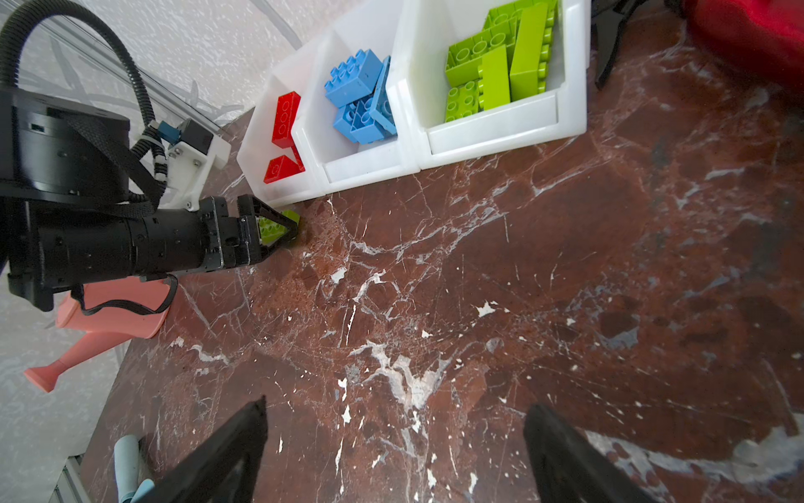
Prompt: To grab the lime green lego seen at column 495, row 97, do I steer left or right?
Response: Right, judging by the image.

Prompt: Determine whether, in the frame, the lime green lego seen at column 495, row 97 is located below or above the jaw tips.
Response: The lime green lego seen at column 495, row 97 appears above the jaw tips in the frame.

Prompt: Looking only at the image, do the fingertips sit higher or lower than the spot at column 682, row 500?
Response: In the image, the fingertips appear higher than the spot at column 682, row 500.

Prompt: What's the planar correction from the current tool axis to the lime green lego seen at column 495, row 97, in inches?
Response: Move the gripper 3.3 inches to the right and 3.5 inches up.

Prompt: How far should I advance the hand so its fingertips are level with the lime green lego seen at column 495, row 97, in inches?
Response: That'd be 7.3 inches.

